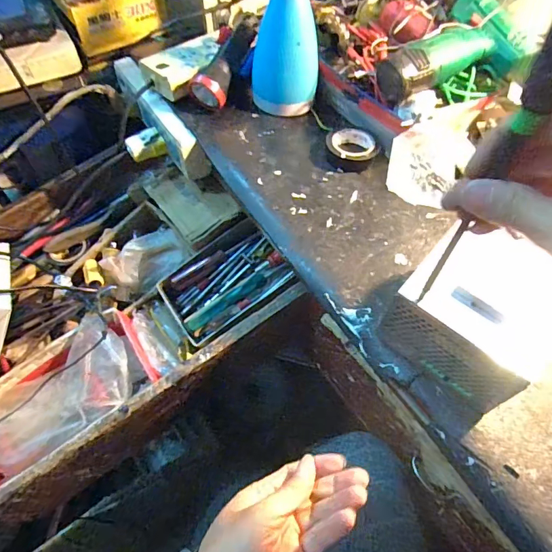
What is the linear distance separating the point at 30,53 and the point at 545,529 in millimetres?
762

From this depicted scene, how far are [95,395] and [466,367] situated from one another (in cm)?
40.6

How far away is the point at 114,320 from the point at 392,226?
34.5 centimetres

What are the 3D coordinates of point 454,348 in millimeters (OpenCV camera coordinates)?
(134, 54, 313)

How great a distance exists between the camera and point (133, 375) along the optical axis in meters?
0.52

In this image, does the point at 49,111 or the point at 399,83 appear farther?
the point at 49,111

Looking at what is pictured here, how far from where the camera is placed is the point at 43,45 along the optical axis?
23.36 inches

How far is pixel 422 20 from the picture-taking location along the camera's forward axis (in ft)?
1.76

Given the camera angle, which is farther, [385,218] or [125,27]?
[125,27]

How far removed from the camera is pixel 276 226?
17.98 inches

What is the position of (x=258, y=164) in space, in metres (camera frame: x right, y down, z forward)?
(-0.020, -0.133, 0.509)

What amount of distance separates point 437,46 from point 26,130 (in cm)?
52.7

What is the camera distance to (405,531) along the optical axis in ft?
1.36

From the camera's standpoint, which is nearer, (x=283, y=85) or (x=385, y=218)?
(x=385, y=218)

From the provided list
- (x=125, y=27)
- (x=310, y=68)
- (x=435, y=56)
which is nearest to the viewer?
(x=435, y=56)

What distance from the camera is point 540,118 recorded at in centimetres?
18.1

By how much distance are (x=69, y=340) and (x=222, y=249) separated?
0.22 meters

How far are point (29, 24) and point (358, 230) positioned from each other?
51.7 centimetres

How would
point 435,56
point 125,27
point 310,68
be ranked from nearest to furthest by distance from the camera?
point 435,56 < point 310,68 < point 125,27

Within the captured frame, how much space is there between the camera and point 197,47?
58.2 cm

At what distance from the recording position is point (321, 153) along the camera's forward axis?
0.52 meters

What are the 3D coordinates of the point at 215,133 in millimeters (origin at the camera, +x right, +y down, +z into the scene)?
(-75, -177, 533)

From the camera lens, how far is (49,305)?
0.60 m
